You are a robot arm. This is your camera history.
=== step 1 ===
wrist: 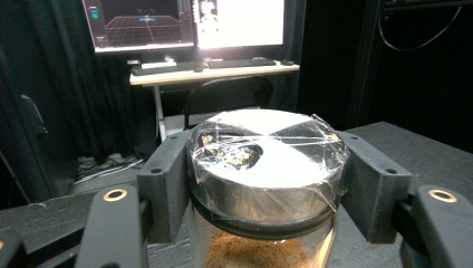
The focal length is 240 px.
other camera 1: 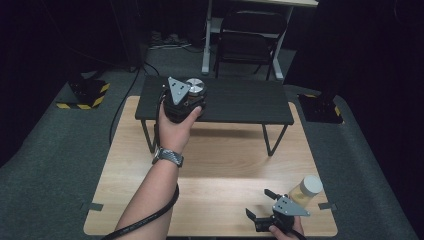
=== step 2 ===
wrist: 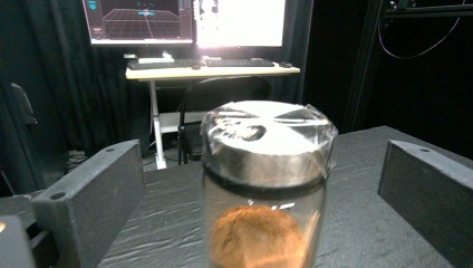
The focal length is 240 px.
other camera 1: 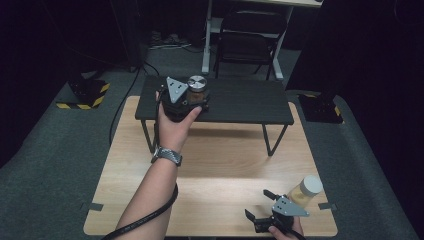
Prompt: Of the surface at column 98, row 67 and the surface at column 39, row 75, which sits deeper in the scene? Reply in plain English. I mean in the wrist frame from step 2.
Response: Measured from the camera, the farther of the surface at column 98, row 67 and the surface at column 39, row 75 is the surface at column 98, row 67.

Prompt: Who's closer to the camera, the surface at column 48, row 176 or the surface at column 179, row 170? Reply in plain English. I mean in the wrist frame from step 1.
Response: Weighing the surface at column 48, row 176 against the surface at column 179, row 170 for camera distance, the nearer is the surface at column 179, row 170.

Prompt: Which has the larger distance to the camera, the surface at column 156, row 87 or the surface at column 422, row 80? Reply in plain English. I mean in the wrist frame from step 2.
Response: Seen from the camera, of the surface at column 156, row 87 and the surface at column 422, row 80 the further one is the surface at column 156, row 87.

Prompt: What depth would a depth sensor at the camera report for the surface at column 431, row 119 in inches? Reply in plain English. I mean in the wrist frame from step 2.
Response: The distance between the lens and the surface at column 431, row 119 is 41.1 inches.

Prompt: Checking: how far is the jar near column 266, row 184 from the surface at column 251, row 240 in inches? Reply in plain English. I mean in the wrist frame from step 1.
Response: The jar near column 266, row 184 and the surface at column 251, row 240 sit about 0.7 inches from each other.

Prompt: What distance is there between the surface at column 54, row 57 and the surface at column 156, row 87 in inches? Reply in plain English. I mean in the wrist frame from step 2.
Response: In the real scene, the surface at column 54, row 57 and the surface at column 156, row 87 are separated by 25.7 inches, point to point.

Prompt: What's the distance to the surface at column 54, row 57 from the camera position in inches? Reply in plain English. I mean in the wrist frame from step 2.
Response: The surface at column 54, row 57 has a depth from the camera of 58.6 inches.

